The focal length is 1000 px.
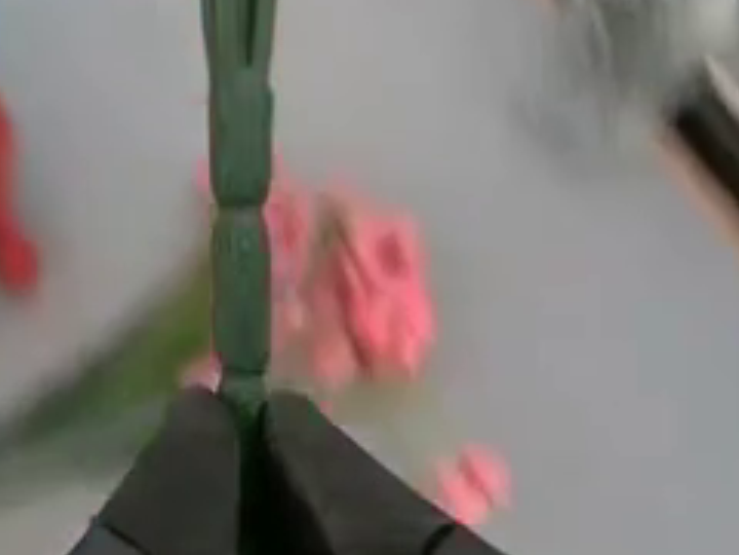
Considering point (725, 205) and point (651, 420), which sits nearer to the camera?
point (651, 420)

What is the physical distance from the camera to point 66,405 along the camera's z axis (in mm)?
371

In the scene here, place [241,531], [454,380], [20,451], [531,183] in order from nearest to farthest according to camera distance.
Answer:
[241,531], [20,451], [454,380], [531,183]

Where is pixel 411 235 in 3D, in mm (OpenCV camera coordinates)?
(15, -17, 418)

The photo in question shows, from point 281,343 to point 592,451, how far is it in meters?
0.128

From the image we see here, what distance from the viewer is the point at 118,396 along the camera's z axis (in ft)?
1.233

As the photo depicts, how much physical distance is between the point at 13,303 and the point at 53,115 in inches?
4.16

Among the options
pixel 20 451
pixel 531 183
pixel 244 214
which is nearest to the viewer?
pixel 244 214

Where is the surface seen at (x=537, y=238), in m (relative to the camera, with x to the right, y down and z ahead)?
(0.071, -0.017, 0.470)

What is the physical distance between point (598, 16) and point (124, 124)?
21.7 centimetres

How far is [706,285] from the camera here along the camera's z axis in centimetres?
47.4

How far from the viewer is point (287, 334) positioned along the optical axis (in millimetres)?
402

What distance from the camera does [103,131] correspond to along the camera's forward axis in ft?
1.485

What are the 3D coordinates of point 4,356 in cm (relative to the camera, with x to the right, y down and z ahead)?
(-14.6, 3.2, 37.9)

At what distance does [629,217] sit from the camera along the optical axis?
48.8cm

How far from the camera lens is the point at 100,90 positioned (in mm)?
465

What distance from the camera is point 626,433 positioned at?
423mm

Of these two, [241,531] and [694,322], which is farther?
[694,322]

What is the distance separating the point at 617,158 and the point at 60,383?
285 millimetres

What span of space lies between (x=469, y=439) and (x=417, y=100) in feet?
0.585

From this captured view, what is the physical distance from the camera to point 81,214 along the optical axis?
425mm

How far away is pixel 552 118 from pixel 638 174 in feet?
0.155

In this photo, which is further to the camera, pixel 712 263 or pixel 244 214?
pixel 712 263
